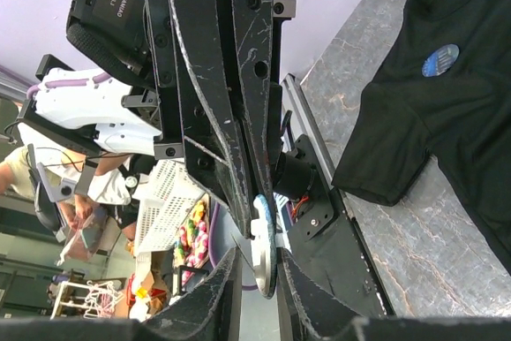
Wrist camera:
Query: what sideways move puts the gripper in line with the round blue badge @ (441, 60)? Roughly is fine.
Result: 21 centimetres right.
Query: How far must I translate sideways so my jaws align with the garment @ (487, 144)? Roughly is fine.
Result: 21 centimetres right.
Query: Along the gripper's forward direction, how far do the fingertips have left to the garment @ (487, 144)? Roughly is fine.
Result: 17 centimetres.
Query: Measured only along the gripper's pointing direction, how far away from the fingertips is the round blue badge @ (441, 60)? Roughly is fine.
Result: 30 centimetres.
